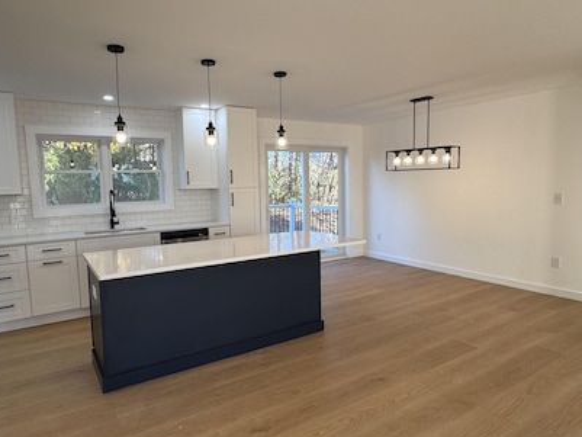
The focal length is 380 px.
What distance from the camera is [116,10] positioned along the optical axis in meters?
2.31

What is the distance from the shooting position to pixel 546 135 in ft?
16.4

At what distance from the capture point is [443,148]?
5.81 meters

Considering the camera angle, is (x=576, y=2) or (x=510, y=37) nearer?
(x=576, y=2)

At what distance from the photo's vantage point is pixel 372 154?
7.26 m

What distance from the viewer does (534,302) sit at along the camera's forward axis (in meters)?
4.72

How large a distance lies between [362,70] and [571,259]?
11.4 feet

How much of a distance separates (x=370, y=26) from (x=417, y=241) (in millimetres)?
4519

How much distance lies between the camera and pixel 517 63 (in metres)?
3.75

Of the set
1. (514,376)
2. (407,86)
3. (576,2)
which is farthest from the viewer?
(407,86)

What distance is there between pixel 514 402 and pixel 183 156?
14.5ft

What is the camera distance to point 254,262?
338 cm

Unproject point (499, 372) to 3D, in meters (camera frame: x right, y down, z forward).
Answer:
(1.58, 1.17, 3.03)

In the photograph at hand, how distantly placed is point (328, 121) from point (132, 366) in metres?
5.21

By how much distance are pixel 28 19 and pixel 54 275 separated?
2682 mm

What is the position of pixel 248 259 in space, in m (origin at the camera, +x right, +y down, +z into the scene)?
(-0.36, 0.34, 3.19)

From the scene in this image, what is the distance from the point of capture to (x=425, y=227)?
643 cm

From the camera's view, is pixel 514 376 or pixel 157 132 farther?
pixel 157 132

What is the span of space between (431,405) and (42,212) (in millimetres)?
4541

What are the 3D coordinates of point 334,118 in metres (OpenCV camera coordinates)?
(0.71, -1.69, 6.55)

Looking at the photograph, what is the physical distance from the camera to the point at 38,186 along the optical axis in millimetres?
4417

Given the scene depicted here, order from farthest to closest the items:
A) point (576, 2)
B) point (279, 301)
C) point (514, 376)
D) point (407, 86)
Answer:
point (407, 86) > point (279, 301) > point (514, 376) > point (576, 2)

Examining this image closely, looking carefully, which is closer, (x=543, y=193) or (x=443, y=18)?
(x=443, y=18)
